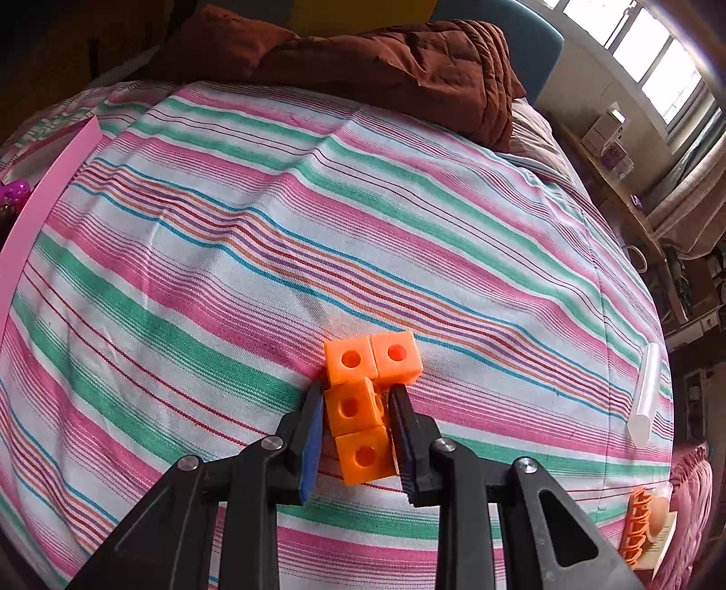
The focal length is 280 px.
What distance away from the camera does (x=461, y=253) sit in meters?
0.180

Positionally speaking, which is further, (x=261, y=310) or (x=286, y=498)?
(x=261, y=310)

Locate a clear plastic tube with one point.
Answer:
(644, 399)

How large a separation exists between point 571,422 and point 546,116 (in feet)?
3.712

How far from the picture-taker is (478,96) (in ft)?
0.770

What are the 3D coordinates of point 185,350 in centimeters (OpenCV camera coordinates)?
(-7.8, 1.6, 11.0)

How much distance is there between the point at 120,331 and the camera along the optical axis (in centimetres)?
10.1

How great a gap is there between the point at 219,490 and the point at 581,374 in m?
0.250

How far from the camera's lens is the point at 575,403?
0.520 feet

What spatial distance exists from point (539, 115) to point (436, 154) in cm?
43.4

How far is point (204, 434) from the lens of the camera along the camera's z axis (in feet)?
0.323

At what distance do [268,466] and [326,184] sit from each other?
168mm

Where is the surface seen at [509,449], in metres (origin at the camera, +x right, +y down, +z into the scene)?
(0.089, 0.077, 0.132)

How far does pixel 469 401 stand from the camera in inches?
5.45

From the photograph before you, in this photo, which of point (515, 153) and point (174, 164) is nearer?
point (174, 164)

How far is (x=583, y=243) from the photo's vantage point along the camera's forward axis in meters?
0.254

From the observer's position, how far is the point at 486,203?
0.214 meters

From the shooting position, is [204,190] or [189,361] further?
[204,190]
